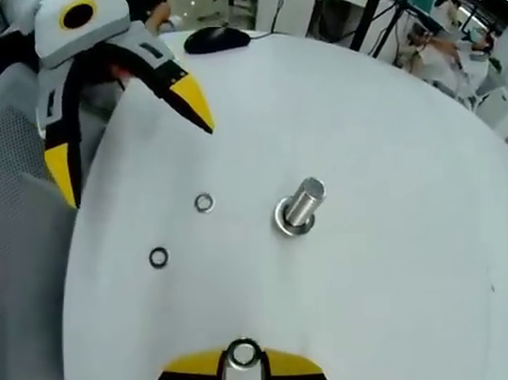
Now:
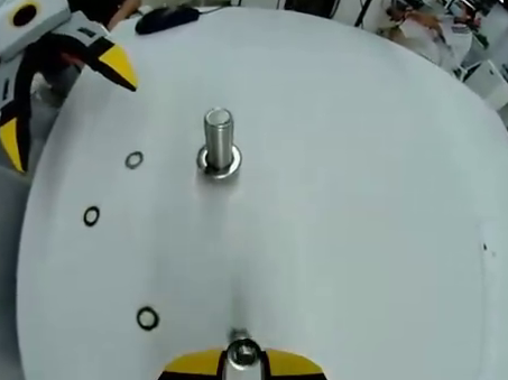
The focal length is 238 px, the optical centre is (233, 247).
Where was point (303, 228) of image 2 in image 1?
[357, 278]
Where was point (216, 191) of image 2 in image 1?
[287, 242]
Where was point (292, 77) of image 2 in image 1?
[343, 124]
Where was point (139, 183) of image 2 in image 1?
[211, 228]
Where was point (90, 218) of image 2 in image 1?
[157, 259]
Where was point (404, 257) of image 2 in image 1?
[429, 299]
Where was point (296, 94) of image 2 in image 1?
[349, 144]
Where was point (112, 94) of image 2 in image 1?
[164, 120]
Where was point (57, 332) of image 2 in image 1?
[118, 369]
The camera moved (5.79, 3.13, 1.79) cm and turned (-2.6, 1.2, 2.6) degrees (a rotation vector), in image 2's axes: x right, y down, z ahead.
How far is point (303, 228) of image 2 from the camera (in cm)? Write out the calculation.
Match in image 1: (357, 278)
Lens distortion: too large to triangulate
Depth: about 19.2 cm
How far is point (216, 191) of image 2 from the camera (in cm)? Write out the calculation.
Match in image 1: (287, 242)
Lens distortion: small
Without the rotation = (287, 242) rotated by (2.6, -1.2, -2.6) degrees = (281, 229)
Disparity in x = 281 - 216 = 65 px
Pixels from centre = 281 - 233 = 48 px
Depth = (focal length * move right - pixels from centre * move ahead) / disparity = (238 * 5.79 - 48 * 1.79) / 65 = (1378.02 - 85.92) / 65 = 1292.1 / 65 = 19.9 cm
